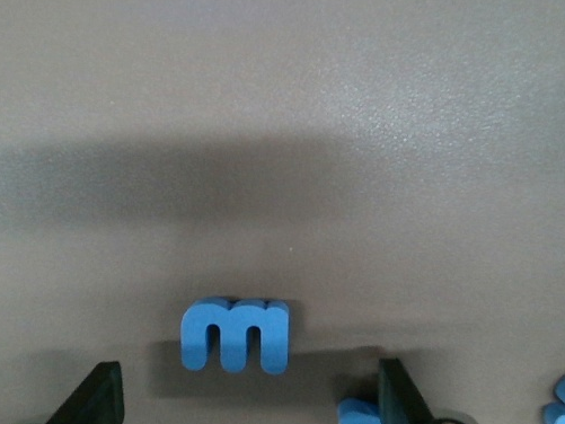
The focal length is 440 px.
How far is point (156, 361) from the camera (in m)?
0.15
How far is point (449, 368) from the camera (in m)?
0.15
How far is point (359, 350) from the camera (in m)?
0.15
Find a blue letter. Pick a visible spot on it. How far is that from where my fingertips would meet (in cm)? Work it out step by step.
Where the fingertips would meet: at (251, 367), depth ≈ 16.4 cm
Blue letter: at (230, 318), depth ≈ 14.6 cm
Ahead = object depth - fingertip depth = 14.6 - 16.4 = -1.8 cm
Right of the fingertips ≈ -0.6 cm
Down from the fingertips ≈ -2.3 cm
Distance = √(ahead² + right² + down²) = √((-1.8)² + (-0.6)² + (-2.3)²) = 3.0 cm
